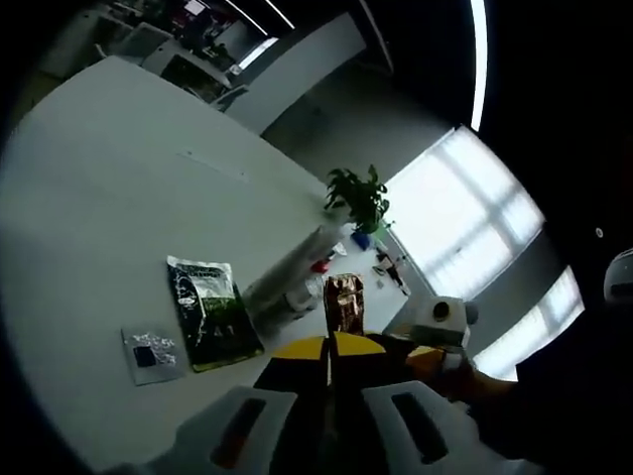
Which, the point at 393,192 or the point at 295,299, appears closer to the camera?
the point at 295,299

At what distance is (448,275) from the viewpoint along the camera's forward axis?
2082 millimetres

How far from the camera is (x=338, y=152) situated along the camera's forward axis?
9.451 ft

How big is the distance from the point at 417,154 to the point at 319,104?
1.896m

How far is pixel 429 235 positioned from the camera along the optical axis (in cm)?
225.7

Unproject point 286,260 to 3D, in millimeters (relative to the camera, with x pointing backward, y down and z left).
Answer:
(-282, 31, 40)

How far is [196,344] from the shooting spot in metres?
0.205

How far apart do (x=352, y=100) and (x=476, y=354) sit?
3.984m

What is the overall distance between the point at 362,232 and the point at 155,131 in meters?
1.102

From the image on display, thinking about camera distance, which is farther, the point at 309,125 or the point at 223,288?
the point at 309,125

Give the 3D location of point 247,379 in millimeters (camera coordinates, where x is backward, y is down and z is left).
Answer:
(-227, 188, 93)

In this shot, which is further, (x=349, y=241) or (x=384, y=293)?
(x=349, y=241)

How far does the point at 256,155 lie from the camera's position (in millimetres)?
870

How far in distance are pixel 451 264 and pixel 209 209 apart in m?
2.459

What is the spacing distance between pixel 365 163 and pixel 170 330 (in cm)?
285.5

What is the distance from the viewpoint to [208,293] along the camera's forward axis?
0.270 metres

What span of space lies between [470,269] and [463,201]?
810 millimetres

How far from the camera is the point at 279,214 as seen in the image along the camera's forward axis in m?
0.664

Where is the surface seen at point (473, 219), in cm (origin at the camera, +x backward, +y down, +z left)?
(-199.1, -20.9, -182.0)

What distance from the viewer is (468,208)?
203.6cm

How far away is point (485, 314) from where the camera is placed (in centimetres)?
174.3

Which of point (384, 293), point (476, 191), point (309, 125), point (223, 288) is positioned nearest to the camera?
point (223, 288)

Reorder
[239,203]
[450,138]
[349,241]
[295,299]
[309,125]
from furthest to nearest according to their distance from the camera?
[309,125] → [450,138] → [349,241] → [239,203] → [295,299]
